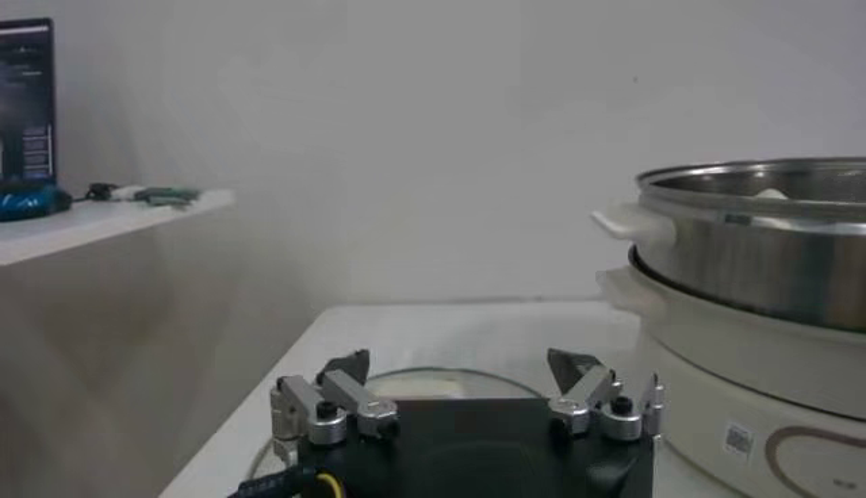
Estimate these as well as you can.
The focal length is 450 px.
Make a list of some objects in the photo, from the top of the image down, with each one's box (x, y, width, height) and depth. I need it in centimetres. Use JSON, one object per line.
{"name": "stainless steel steamer pot", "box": [593, 157, 273, 176], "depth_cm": 26.0}
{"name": "white electric cooker", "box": [593, 158, 273, 340], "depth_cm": 28.1}
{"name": "blue object", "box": [0, 185, 73, 37], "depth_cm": 45.0}

